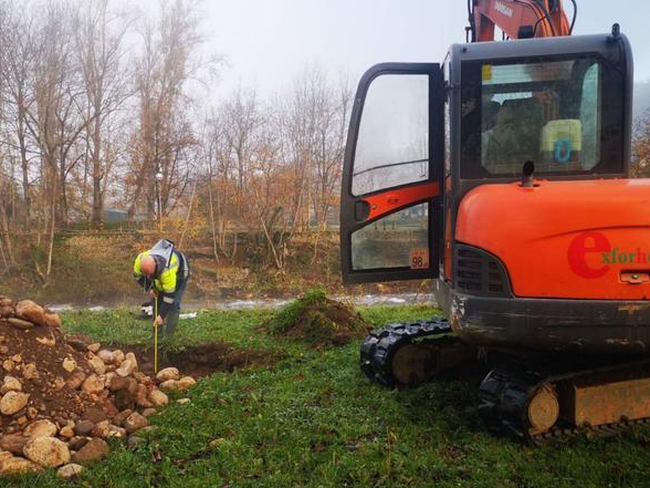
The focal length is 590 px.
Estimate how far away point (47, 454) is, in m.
3.967
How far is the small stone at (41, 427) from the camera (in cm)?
426.6
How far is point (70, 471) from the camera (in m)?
3.836
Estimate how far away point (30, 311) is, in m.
5.445
